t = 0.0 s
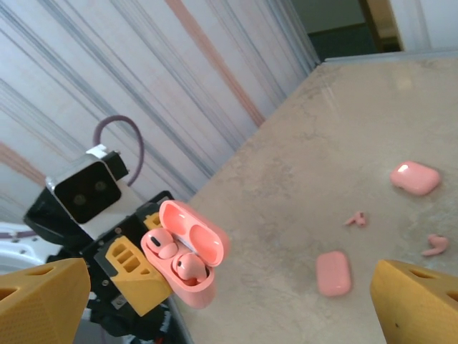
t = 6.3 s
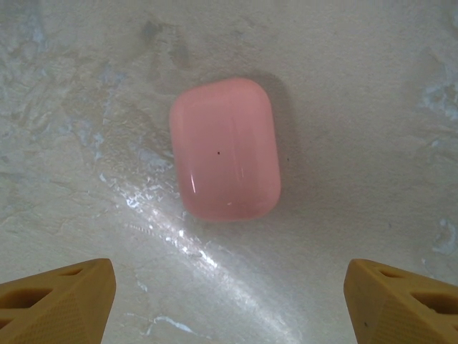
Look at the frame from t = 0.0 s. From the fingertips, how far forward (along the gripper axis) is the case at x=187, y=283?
4.8 centimeters in the pointing direction.
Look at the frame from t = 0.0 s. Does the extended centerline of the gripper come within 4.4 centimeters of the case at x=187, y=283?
no
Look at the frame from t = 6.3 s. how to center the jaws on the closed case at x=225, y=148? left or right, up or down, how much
Roughly 0.2 centimeters to the left and 2.9 centimeters up.
